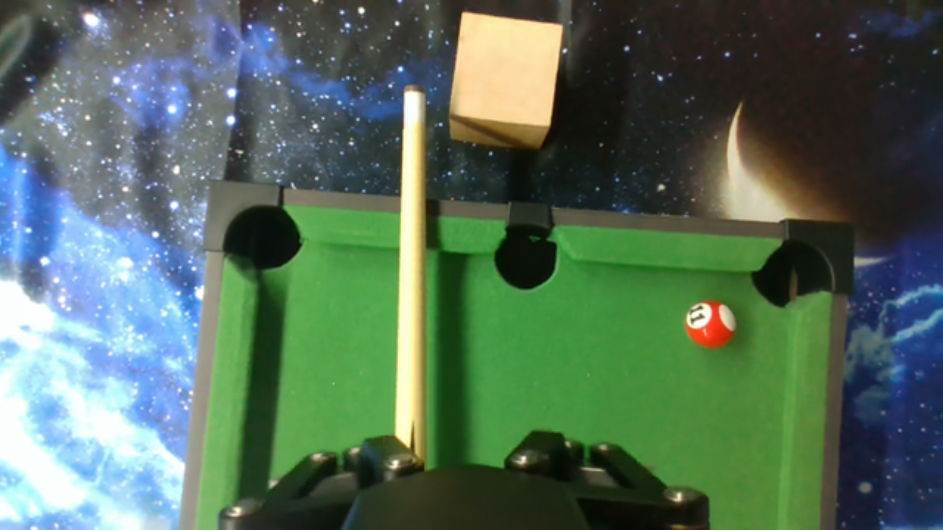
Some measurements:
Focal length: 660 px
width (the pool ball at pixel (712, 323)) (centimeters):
2.5
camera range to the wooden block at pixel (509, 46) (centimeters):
37.7
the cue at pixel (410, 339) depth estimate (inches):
13.5
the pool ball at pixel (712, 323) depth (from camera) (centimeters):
35.0
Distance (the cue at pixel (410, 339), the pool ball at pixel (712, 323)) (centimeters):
15.8
